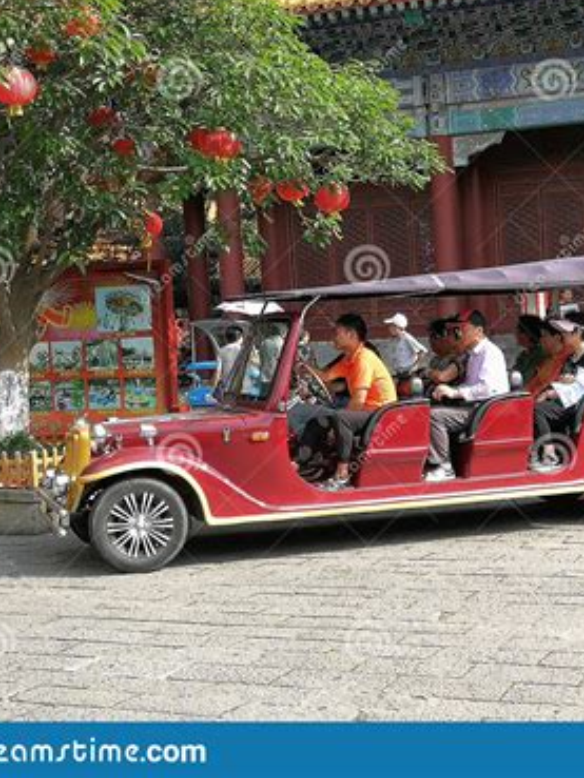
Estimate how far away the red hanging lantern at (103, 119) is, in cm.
909.4
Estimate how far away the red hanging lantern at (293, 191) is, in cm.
994.5
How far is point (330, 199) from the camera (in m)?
9.95
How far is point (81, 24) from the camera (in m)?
7.82
